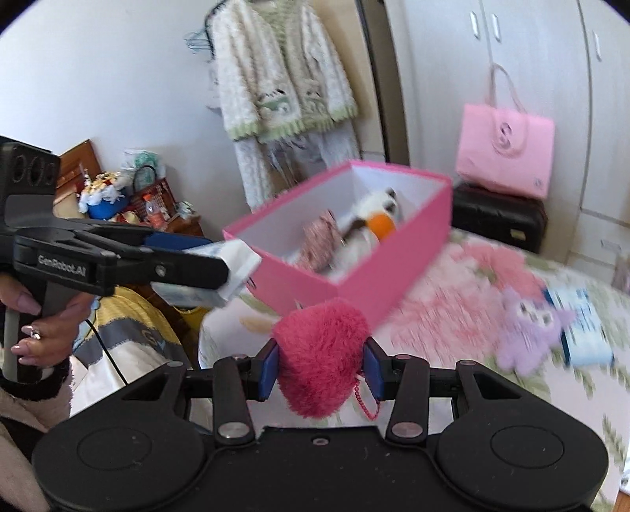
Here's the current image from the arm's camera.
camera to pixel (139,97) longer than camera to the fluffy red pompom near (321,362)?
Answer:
Yes
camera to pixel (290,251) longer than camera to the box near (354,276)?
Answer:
Yes
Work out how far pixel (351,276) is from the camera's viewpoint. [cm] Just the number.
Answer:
26.6
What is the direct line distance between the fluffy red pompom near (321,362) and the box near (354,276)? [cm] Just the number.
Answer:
15.4
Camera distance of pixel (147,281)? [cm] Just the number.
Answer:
13.1
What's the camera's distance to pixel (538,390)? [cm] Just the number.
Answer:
22.9
